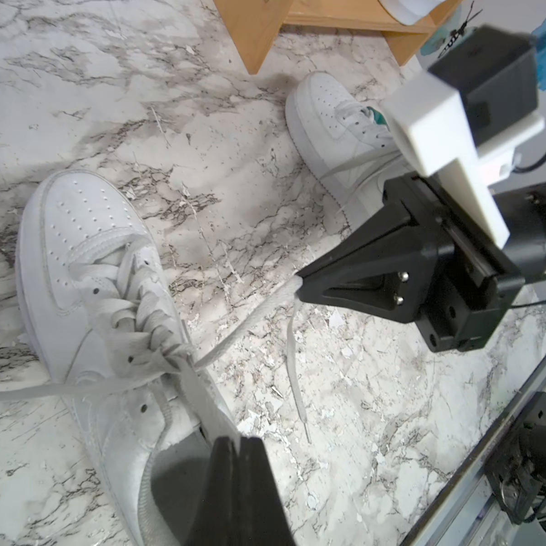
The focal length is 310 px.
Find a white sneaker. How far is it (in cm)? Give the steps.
Position in the image: (98, 310)
Edge pixels: (61, 382), (183, 329)
Span in pixels = sqrt((183 - 61)**2 + (382 - 329)**2) = 133 px
Real span ~ 8.4 cm
Depth = focal length * real span / span in pixels = 310 * 8.4 / 133 = 19.6 cm
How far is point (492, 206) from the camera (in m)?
0.141
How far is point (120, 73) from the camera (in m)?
0.320
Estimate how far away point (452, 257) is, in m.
0.166
